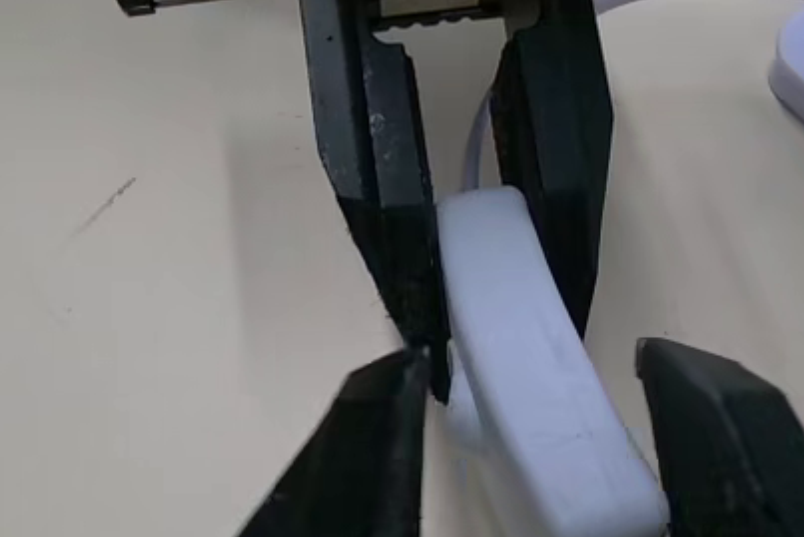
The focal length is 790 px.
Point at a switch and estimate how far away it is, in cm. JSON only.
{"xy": [537, 390], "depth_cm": 9.3}
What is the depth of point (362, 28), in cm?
12.3
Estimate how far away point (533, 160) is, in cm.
12.1
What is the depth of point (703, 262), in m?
0.196
